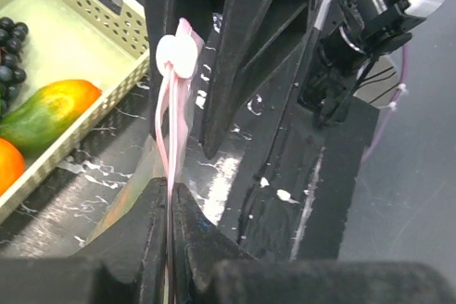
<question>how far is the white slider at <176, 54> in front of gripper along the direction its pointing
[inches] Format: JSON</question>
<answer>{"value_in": 1.7}</answer>
